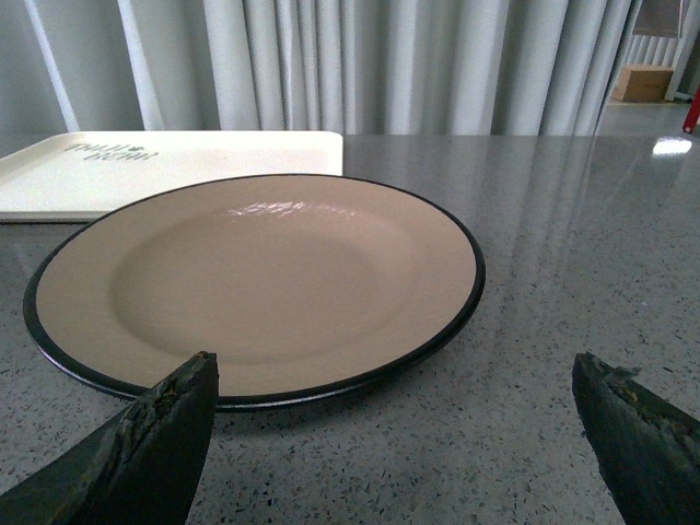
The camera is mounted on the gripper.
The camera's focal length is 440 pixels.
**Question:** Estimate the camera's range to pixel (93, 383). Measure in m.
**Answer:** The camera is separated from pixel (93, 383) by 0.148m.

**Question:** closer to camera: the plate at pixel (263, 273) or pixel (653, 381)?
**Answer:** The nearer to the camera, of the plate at pixel (263, 273) and pixel (653, 381), is pixel (653, 381).

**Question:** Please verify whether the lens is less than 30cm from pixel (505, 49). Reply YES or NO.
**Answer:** NO.

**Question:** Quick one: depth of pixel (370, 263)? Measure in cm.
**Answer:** The depth of pixel (370, 263) is 27.4cm.

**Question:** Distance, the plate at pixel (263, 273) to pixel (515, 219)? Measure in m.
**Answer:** The actual distance between the plate at pixel (263, 273) and pixel (515, 219) is close to 0.239m.

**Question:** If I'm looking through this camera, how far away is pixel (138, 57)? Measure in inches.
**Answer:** The distance between the lens and pixel (138, 57) is 23.1in.

